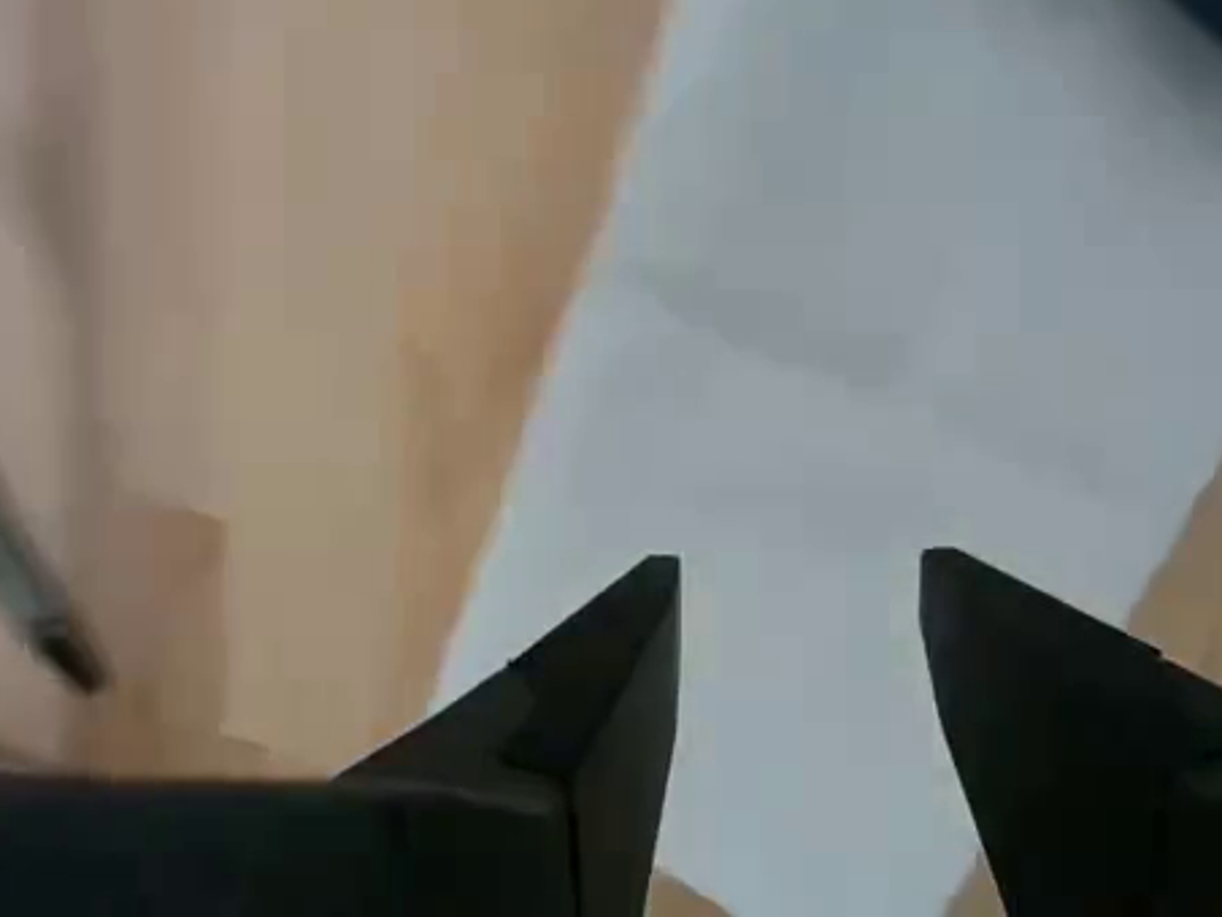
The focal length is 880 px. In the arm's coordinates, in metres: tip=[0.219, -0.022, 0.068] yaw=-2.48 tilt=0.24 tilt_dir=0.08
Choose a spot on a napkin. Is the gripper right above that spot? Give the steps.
Napkin: at (934, 350)
Going straight down, the gripper lands at: (849, 446)
Gap right in the image ≈ 0.017 m
Gap up in the image ≈ 0.021 m
Image right, in the arm's axes = (cos(yaw), sin(yaw)) = (cos(-2.48), sin(-2.48)) = (-0.789, -0.614)
Image up, in the arm's axes = (-sin(yaw), cos(yaw)) = (0.614, -0.789)
Move = gap right * image right + gap up * image up = 0.017 * (-0.789, -0.614) + 0.021 * (0.614, -0.789) = (-0.001, -0.027) m
Goal = tip + move = (0.219, -0.022) + (-0.001, -0.027) = (0.218, -0.049) m
Length of the move = sqrt((-0.001)^2 + (-0.027)^2) = 0.027 m
Lined up (within 0.02 m)? 0.027 >= 0.02, so no
